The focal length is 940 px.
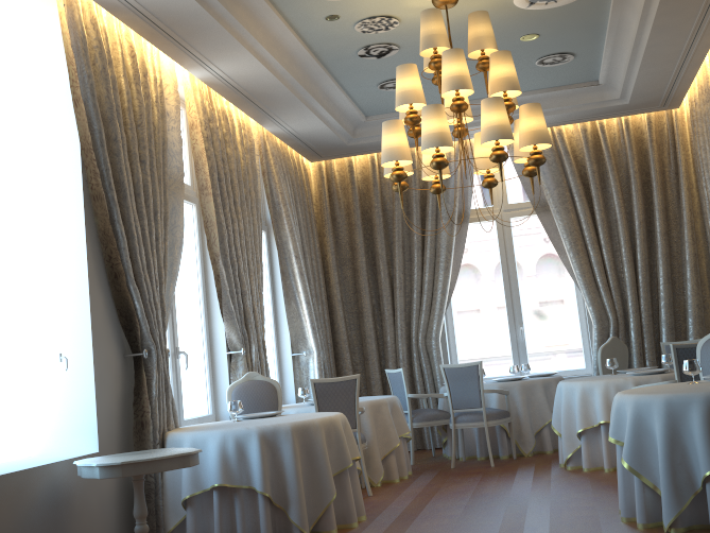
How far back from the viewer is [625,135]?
12357mm

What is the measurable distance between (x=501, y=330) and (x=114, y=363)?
1312cm

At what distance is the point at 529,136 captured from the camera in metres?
7.47

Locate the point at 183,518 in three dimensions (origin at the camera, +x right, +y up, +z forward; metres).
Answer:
(-1.26, -1.85, 6.96)

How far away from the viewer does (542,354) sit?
19053mm

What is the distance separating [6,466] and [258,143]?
18.8 ft

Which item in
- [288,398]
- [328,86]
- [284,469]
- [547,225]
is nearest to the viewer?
[284,469]

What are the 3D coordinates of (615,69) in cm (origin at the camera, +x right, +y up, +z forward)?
(300, 227, 1084)

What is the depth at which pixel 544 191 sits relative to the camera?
40.9 ft

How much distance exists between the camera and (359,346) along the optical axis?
13047 mm

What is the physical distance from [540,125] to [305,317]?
196 inches

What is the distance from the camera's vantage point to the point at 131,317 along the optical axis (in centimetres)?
715

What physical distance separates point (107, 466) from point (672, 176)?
9047 millimetres

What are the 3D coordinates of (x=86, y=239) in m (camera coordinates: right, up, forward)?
(-1.97, 0.20, 6.85)

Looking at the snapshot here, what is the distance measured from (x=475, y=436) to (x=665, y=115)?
4988 mm

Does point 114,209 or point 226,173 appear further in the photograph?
point 226,173

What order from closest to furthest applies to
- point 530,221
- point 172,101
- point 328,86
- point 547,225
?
1. point 172,101
2. point 328,86
3. point 547,225
4. point 530,221

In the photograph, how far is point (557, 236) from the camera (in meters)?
12.6

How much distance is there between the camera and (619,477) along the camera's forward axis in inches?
252

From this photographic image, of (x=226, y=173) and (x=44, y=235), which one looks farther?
(x=226, y=173)

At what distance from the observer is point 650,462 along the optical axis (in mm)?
6089

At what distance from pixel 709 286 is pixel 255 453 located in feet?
25.0

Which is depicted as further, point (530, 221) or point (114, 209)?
point (530, 221)
